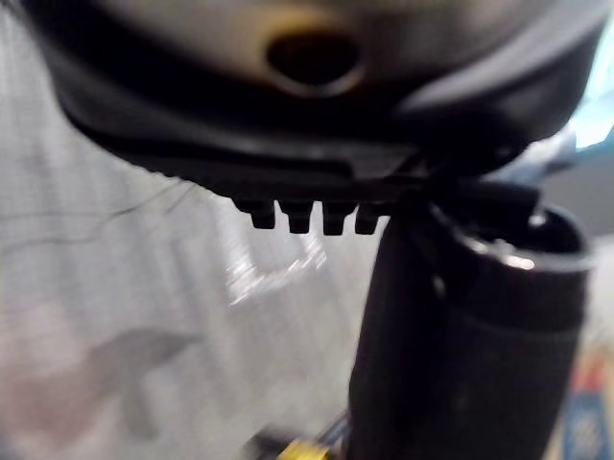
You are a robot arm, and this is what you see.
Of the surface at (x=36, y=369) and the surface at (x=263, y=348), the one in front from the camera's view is the surface at (x=36, y=369).
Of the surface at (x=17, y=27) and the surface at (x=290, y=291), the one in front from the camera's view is the surface at (x=17, y=27).
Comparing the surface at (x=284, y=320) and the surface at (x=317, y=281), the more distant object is the surface at (x=317, y=281).
